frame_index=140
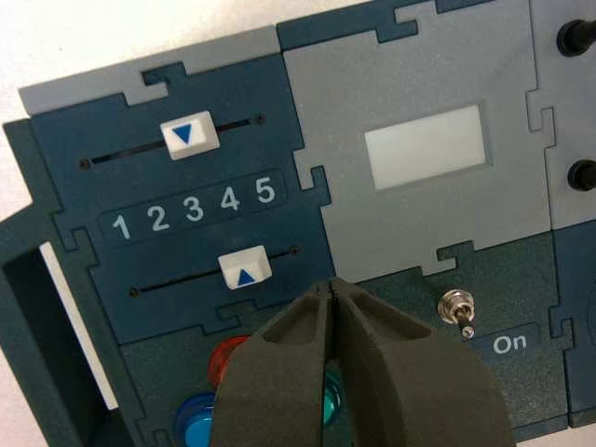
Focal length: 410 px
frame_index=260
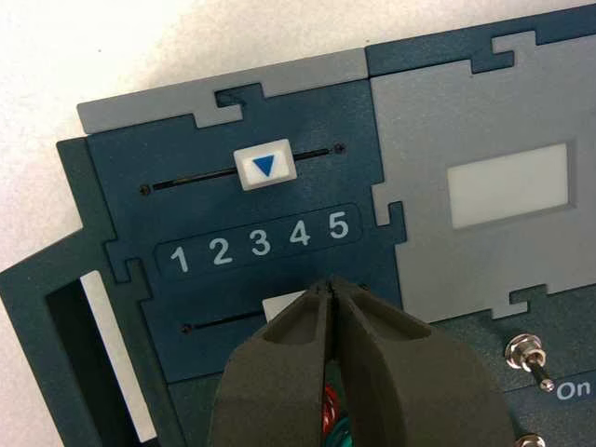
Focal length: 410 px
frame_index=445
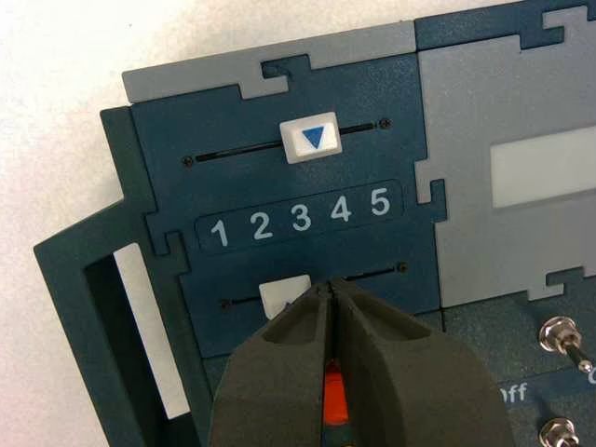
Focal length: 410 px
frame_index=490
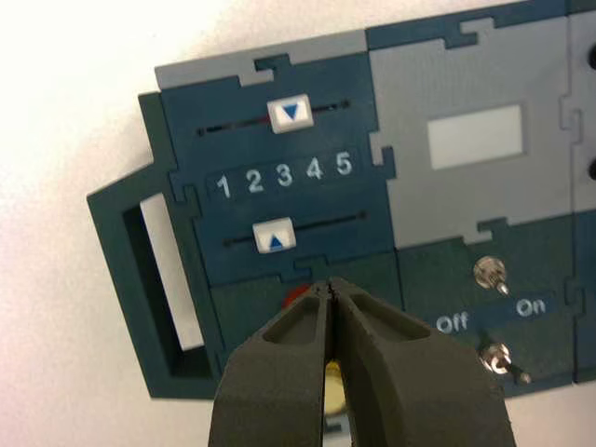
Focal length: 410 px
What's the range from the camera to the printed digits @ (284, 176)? 20.0 centimetres
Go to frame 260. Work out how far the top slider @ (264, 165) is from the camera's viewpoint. 12.9 centimetres
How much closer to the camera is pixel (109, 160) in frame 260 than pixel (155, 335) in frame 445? 11.2 centimetres
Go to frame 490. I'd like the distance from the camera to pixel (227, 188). 20.0 centimetres
